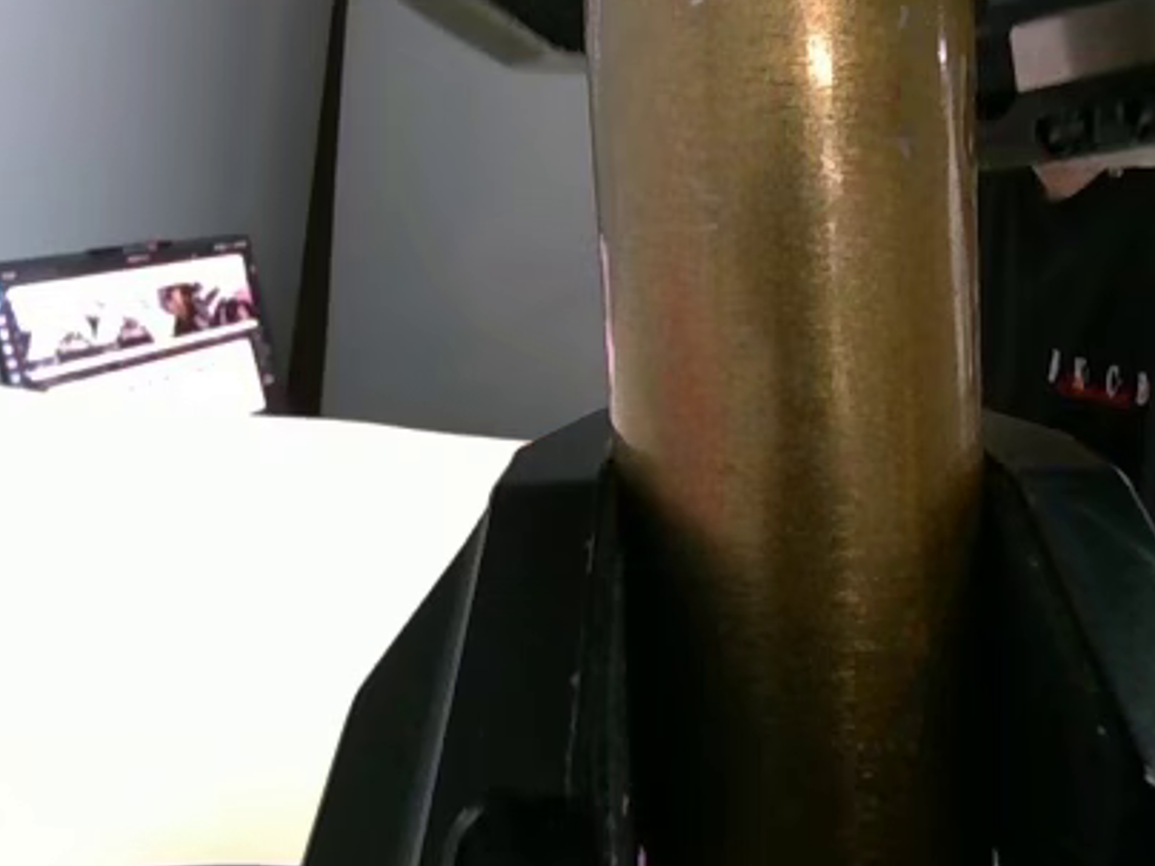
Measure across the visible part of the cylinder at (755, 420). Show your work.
Physical size: about 2.4 cm
Endpoints: (615, 426), (978, 412)
Size in the image = sqrt((978 - 615)^2 + (426 - 412)^2) = 363 px
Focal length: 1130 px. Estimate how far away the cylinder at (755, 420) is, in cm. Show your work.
Distance = focal length * physical size / size in the image = 1130 * 2.4 / 363 = 7.5 cm
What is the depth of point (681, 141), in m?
0.07
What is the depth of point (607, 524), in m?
0.07
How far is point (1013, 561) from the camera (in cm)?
7.0
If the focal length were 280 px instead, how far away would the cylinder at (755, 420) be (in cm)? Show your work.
Distance = focal length * physical size / size in the image = 280 * 2.4 / 363 = 1.9 cm
